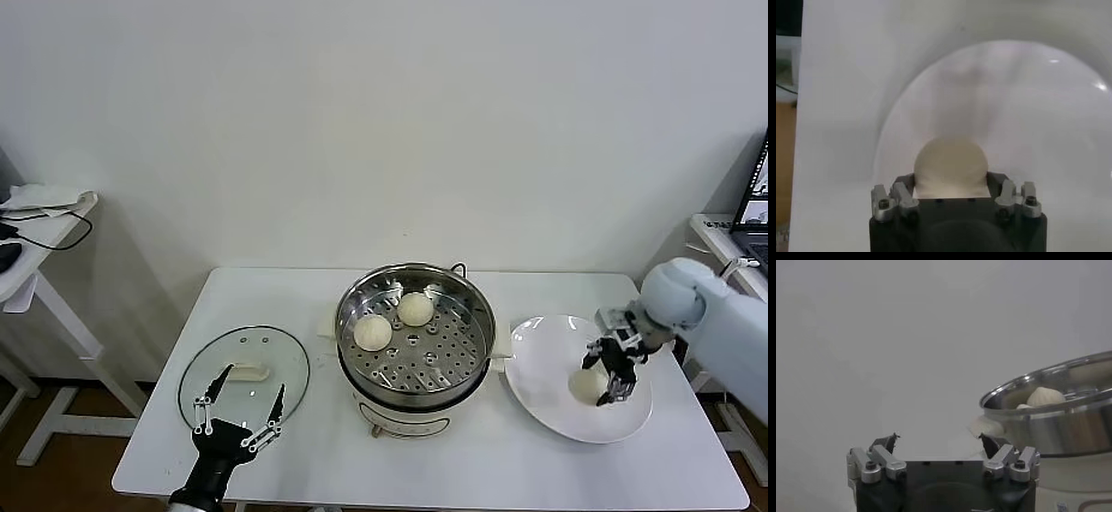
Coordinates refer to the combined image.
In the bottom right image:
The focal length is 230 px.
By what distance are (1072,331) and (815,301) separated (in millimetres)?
778

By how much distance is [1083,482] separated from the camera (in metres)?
0.299

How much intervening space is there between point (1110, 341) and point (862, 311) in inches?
31.78

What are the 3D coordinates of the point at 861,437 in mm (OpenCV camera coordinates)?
(-235, 147, 625)

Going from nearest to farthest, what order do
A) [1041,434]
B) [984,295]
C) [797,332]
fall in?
[1041,434] < [797,332] < [984,295]

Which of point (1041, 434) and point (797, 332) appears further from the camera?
point (797, 332)

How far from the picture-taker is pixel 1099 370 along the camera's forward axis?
47.3cm

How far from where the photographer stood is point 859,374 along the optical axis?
61.1 cm

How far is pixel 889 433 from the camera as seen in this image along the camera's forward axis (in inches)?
25.28

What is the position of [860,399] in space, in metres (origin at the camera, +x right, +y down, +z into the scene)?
(-0.237, 0.037, 0.616)

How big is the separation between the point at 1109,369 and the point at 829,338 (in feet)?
2.139

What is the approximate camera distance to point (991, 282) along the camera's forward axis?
0.686 meters

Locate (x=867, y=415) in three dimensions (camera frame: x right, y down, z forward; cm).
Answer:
(-21.8, 8.4, 62.4)

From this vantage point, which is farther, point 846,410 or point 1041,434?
point 846,410

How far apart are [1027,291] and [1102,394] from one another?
1.762 feet

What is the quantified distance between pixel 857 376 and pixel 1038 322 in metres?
0.575

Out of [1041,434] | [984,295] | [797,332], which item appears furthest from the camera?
[984,295]

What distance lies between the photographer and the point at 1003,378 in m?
0.714

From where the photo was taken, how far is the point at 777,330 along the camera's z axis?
1.819 ft

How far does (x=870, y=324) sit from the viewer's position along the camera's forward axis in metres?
0.608

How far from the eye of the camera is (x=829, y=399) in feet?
1.960

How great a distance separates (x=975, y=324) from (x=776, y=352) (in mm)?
557
